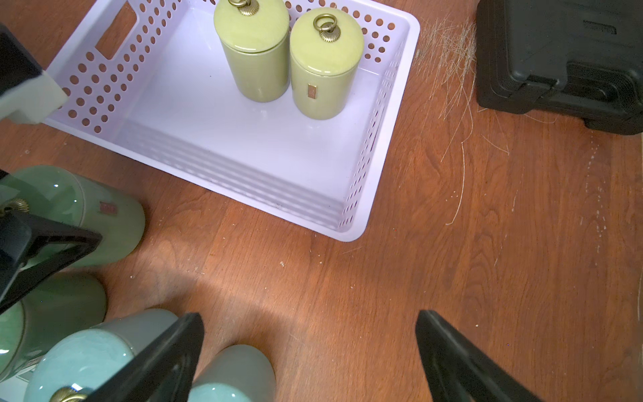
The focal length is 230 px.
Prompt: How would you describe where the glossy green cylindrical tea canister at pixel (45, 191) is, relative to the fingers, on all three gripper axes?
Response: 213 mm to the left, 12 mm up, 97 mm forward.

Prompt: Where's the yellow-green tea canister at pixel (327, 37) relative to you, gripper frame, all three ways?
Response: 13 mm to the right, 121 mm up, 206 mm forward.

